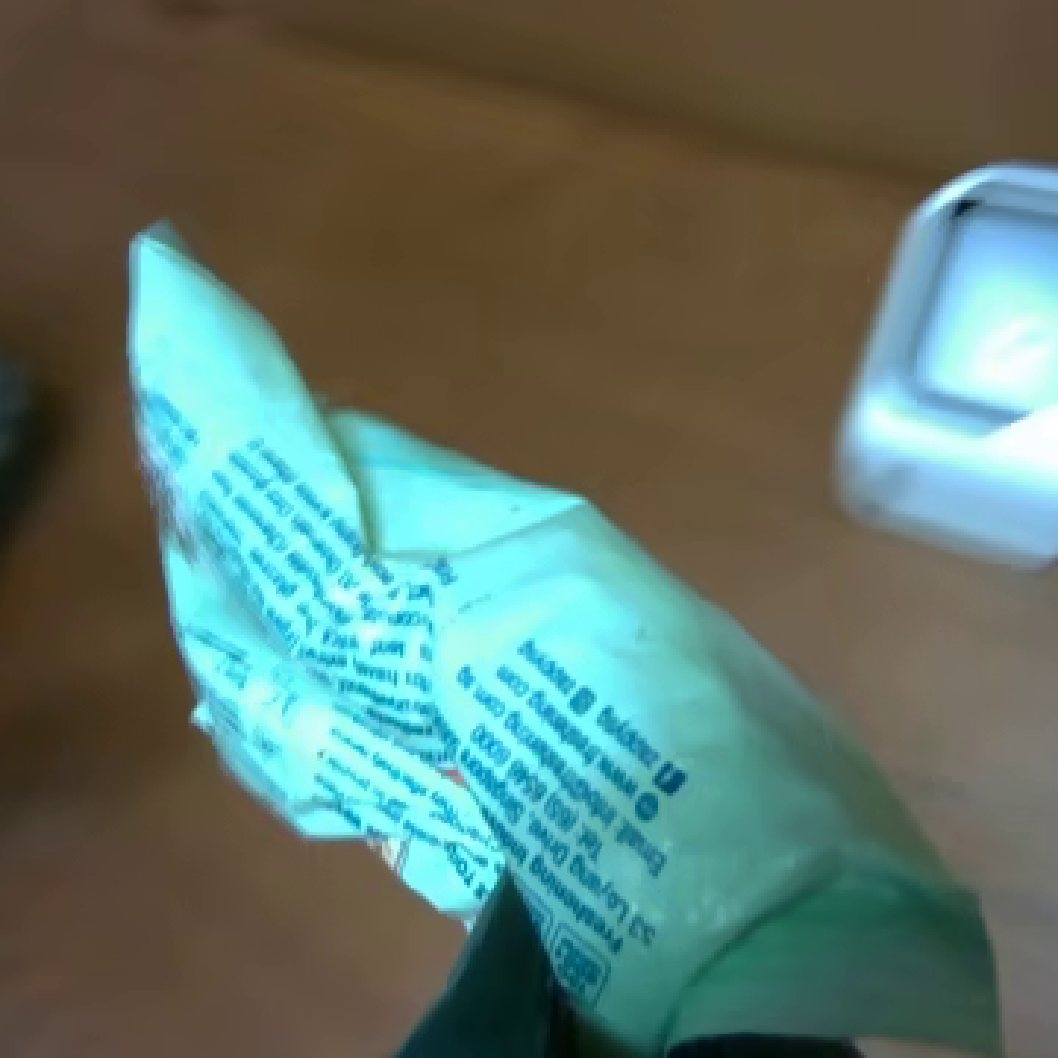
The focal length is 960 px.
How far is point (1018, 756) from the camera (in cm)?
35.4
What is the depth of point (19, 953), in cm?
47.3
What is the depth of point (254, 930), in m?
0.434
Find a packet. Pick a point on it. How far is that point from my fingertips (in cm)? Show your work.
Where the fingertips would meet: pixel (624, 874), depth ≈ 9.5 cm
Packet: pixel (489, 703), depth ≈ 8.2 cm
Forward = object depth - fingertip depth = 8.2 - 9.5 = -1.3 cm
Right of the fingertips ≈ -1.2 cm
Down from the fingertips ≈ -1.9 cm
Distance = sqrt(forward^2 + right^2 + down^2) = sqrt((-1.3)^2 + (-1.2)^2 + (-1.9)^2) = 2.6 cm
